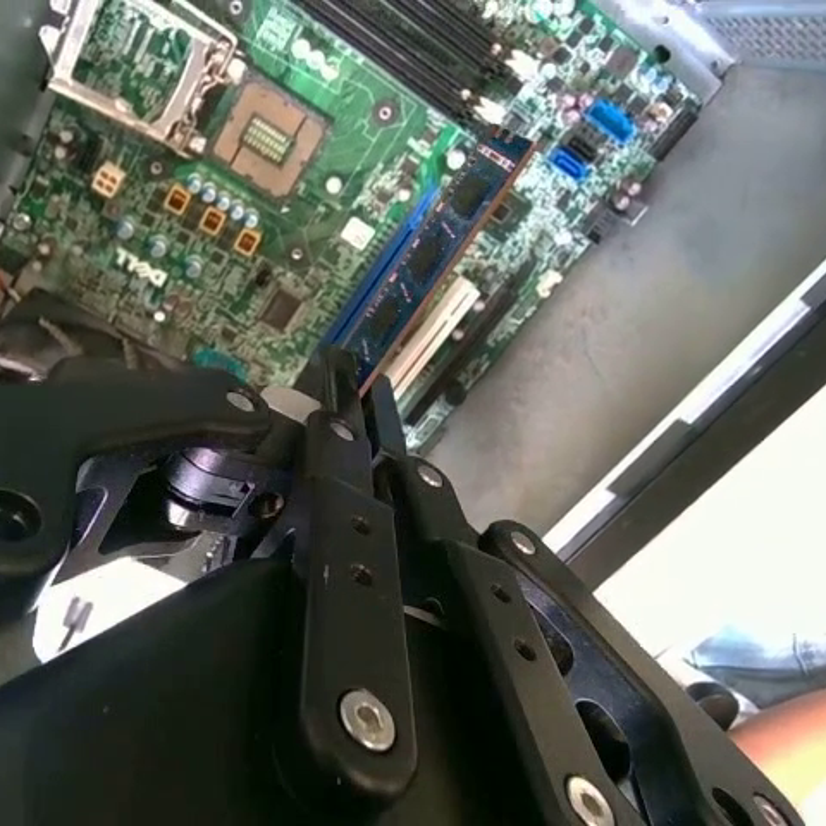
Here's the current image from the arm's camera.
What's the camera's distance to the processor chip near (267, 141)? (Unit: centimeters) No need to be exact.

approximately 31 centimeters

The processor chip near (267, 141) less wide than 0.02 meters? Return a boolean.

false

